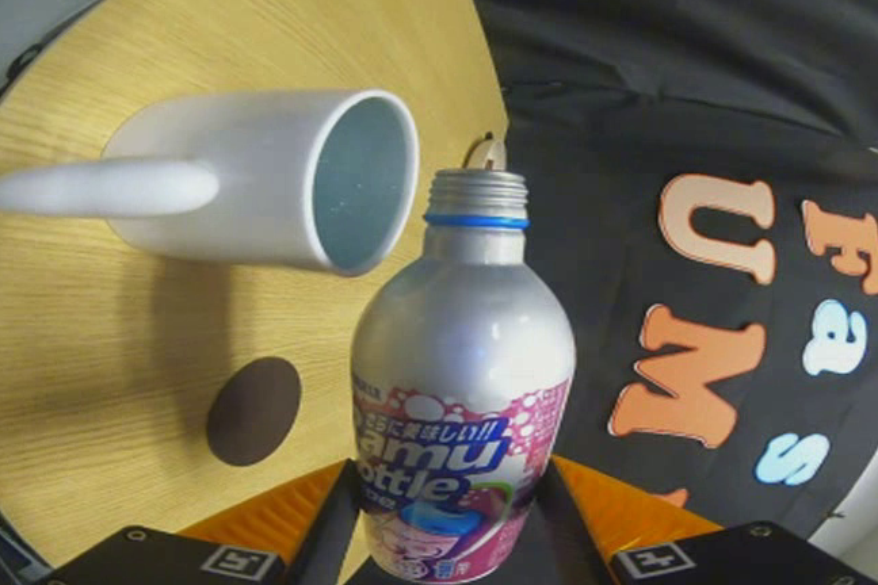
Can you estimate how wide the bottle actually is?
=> 6.0 cm
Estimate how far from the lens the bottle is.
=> 10.3 cm
